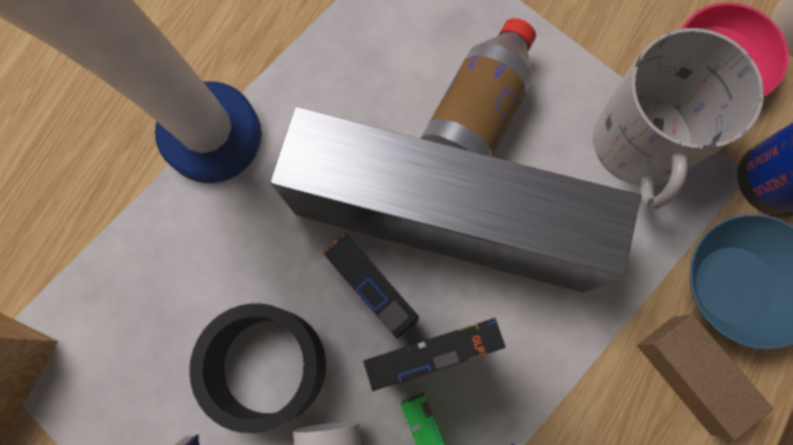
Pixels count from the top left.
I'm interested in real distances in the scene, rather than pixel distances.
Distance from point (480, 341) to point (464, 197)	11.4 centimetres
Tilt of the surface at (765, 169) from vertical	0°
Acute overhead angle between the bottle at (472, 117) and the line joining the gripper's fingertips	63°
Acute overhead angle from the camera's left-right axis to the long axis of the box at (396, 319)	49°
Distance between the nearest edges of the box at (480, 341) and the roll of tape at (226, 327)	4.2 centimetres
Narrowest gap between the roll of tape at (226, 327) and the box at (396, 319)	4.7 centimetres
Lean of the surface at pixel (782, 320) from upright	35°
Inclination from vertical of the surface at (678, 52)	1°
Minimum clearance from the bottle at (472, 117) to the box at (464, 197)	1.0 centimetres
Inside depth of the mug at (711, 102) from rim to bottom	9.0 centimetres
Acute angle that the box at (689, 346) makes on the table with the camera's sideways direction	53°
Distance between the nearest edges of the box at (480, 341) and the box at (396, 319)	1.1 centimetres
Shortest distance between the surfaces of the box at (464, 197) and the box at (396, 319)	1.2 centimetres
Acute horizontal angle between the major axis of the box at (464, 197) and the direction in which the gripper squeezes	14°
